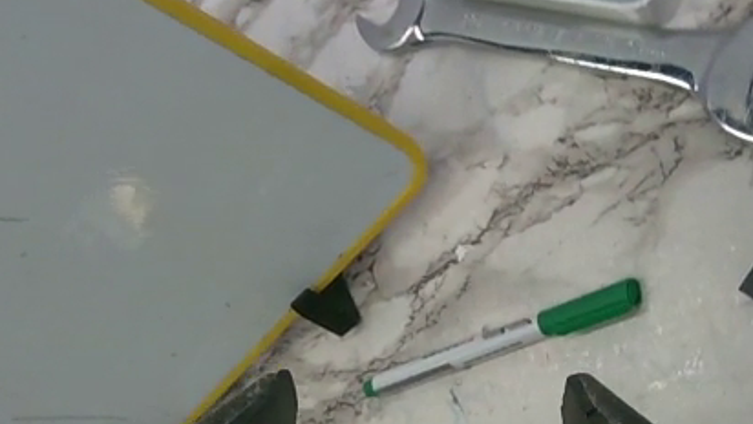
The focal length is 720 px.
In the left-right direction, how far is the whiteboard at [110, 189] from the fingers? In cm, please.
12.7 left
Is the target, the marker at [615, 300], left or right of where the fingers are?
right
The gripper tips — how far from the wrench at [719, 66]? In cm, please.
17.7
